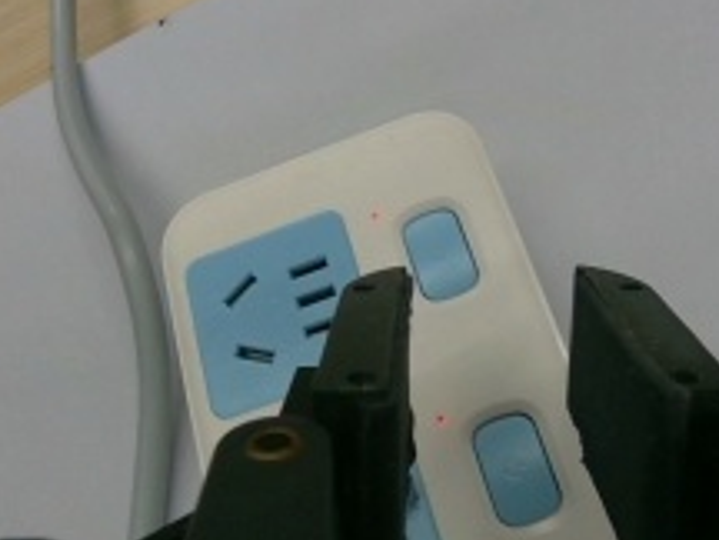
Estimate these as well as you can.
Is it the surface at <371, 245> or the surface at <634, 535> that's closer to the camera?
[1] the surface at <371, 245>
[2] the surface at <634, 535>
[2]
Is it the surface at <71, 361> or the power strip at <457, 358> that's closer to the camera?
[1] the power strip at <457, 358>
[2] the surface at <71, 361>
[1]
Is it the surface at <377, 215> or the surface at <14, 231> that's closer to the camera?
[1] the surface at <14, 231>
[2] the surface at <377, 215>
[2]
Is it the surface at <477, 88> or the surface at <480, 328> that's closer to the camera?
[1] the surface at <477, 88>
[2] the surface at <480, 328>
[2]
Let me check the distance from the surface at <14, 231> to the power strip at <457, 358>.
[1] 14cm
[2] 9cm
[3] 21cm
[1]
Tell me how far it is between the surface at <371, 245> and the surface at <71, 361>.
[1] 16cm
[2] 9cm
[2]
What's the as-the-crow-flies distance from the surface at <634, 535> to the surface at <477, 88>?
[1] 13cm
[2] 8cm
[1]
